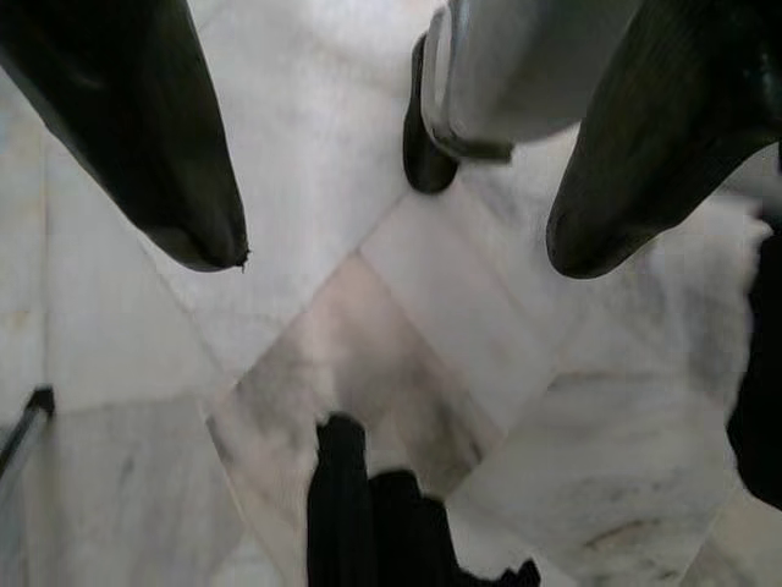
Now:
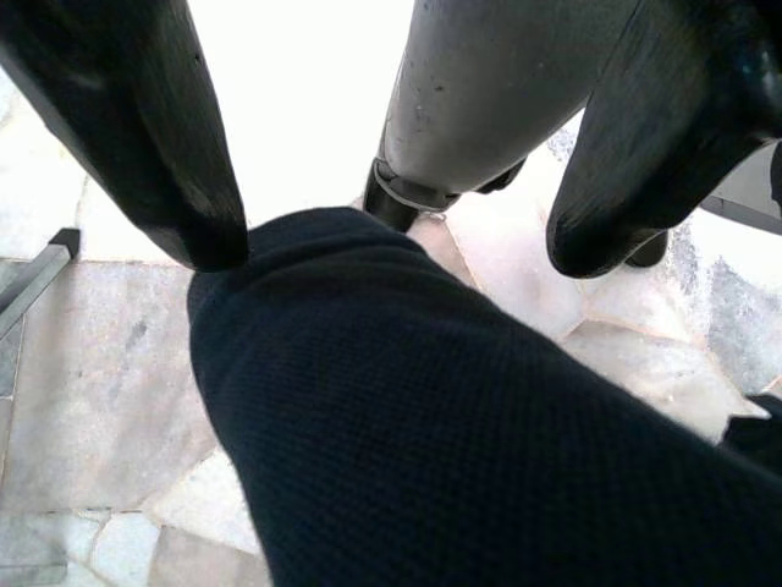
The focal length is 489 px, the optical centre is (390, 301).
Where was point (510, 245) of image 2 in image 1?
[462, 317]
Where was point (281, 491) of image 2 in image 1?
out of view
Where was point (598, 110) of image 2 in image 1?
on the gripper
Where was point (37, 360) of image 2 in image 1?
[39, 515]
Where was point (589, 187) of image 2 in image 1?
on the gripper
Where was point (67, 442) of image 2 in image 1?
[84, 583]
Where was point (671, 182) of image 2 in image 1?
on the gripper
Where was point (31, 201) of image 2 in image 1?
out of view
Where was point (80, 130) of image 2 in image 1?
on the gripper
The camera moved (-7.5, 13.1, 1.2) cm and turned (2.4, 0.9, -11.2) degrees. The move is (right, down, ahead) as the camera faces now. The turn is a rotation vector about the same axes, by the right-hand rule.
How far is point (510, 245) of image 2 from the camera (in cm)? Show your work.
In image 1: (462, 317)
Lens distortion: small
Corrected for the turn = (462, 317) rotated by (-2.4, -0.9, 11.2) degrees = (448, 350)
Shift in y = 350 - 245 = 105 px
Pixels from centre = 350 - 301 = 49 px
Depth = (focal length * move down - pixels from centre * move ahead) / shift = (489 * 13.1 - 49 * 1.2) / 105 = (6405.9 - 58.8) / 105 = 6347.1 / 105 = 60.4 cm
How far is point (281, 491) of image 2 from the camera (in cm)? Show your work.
In image 1: out of view, so can't triangulate
Estimated depth ~ 6.5 cm
